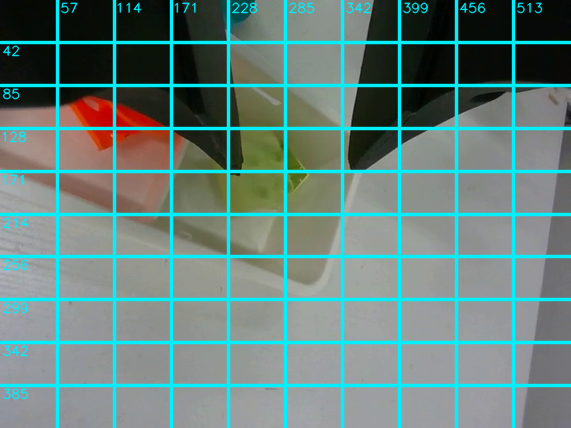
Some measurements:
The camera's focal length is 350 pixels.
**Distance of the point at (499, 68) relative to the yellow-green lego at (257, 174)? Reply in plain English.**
Straight-line distance, the yellow-green lego at (257, 174) to the point at (499, 68): 15.8 centimeters.

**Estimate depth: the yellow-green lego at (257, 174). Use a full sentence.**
As far as I can tell, the yellow-green lego at (257, 174) is 19.9 centimeters from the camera.

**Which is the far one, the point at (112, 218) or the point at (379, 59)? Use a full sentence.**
From the camera's viewpoint, the farther of the point at (112, 218) and the point at (379, 59) is the point at (112, 218).

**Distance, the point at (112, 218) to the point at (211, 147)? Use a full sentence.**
The vector from the point at (112, 218) to the point at (211, 147) has a length of 5.2 centimeters.

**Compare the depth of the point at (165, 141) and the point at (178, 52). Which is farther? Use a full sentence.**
Measured from the camera, the farther of the point at (165, 141) and the point at (178, 52) is the point at (165, 141).

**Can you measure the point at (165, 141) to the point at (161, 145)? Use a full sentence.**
The distance from the point at (165, 141) to the point at (161, 145) is 0.4 centimeters.

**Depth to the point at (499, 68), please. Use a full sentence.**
Looking through the camera, the point at (499, 68) is about 4.8 centimeters away.

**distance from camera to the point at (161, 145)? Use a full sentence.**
The z-distance from the camera to the point at (161, 145) is 19.6 centimeters.

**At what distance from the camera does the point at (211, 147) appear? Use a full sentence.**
Along the camera's viewing axis, the point at (211, 147) is 10.9 centimeters out.

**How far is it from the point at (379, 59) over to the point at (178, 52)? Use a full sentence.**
Taking depth into account, the point at (379, 59) and the point at (178, 52) are 6.5 centimeters apart.

